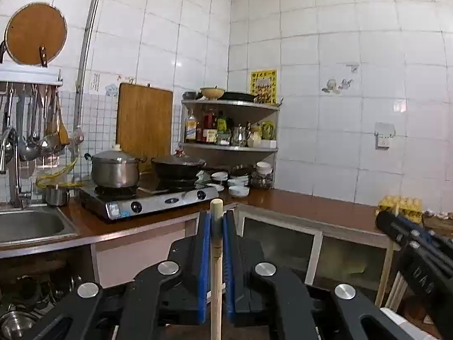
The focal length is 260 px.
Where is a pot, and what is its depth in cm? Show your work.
Position in the image: (115, 172)
Edges: (112, 149), (123, 187)
Size in pixels = √((123 − 112)² + (187 − 149)²) = 40 px
Physical size ≈ 18.7 cm
Distance = focal length × physical size / size in pixels = 260 × 18.7 / 40 = 121.5 cm
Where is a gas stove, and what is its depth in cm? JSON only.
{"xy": [149, 201], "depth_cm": 115.3}
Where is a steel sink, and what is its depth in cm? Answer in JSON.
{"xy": [14, 226], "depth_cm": 78.8}
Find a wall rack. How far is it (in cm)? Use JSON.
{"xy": [10, 77], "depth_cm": 91.1}
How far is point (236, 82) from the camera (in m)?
2.243
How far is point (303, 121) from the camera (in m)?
1.851
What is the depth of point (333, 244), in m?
1.180
